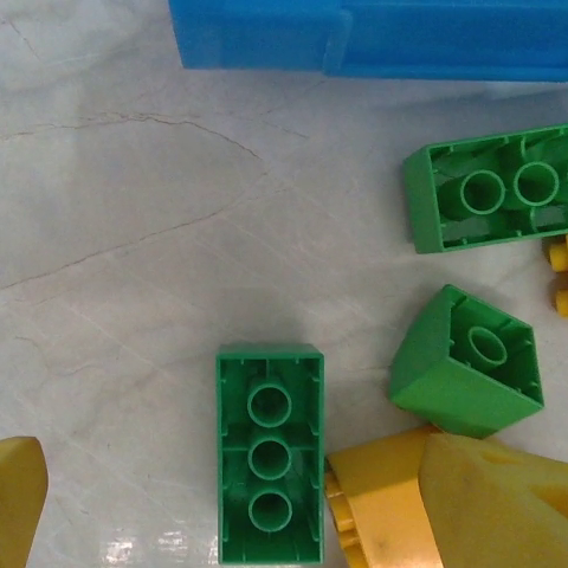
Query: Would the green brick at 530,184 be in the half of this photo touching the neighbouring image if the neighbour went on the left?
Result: no
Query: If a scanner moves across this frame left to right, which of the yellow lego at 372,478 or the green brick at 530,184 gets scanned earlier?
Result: the yellow lego
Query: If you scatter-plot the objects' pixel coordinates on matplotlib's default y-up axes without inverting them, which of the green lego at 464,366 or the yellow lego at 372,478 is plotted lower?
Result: the green lego
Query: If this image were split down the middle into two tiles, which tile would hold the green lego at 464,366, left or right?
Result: right
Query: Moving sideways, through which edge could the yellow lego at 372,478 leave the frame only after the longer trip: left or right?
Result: left
